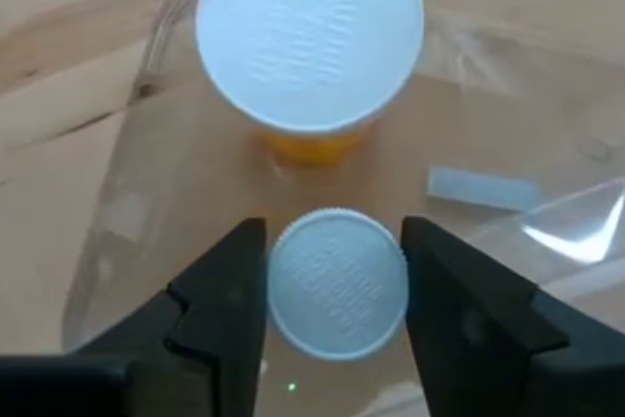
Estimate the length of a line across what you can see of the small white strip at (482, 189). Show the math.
Actual size: about 3.3 cm
Opposite edges: (428, 181), (540, 199)
Size in pixels = sqrt((540 - 428)^2 + (199 - 181)^2) = 113 px
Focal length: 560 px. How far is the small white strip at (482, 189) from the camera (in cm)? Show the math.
Distance from the camera = focal length * actual size / size in pixels = 560 * 3.3 / 113 = 16.4 cm
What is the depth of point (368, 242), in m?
0.097
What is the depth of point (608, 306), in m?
0.162
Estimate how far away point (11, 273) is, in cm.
17.2
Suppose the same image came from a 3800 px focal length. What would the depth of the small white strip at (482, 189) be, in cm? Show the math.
Distance from the camera = focal length * actual size / size in pixels = 3800 * 3.3 / 113 = 111.0 cm
